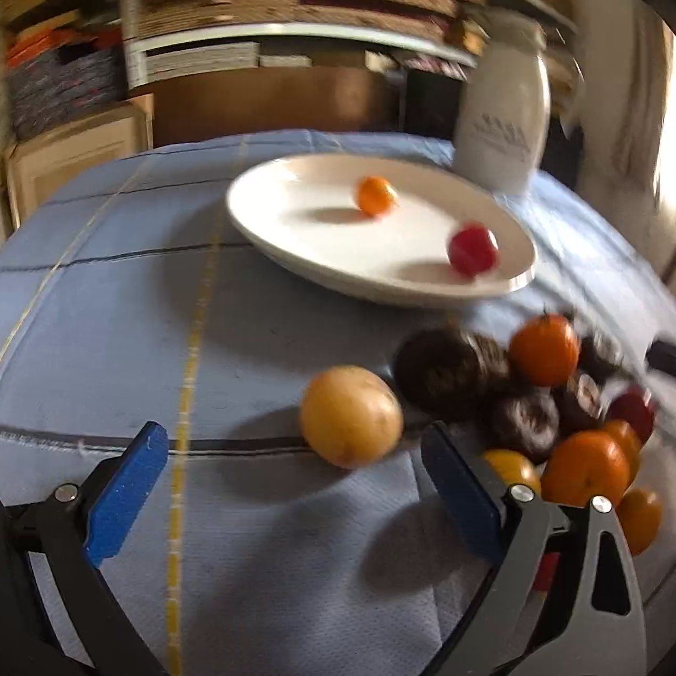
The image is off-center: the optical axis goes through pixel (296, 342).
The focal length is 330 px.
Determine the vector, in centimeters, from the camera's origin to the white thermos jug, with components along x forward, y left, z up.
Answer:
28.1, -28.0, 30.2
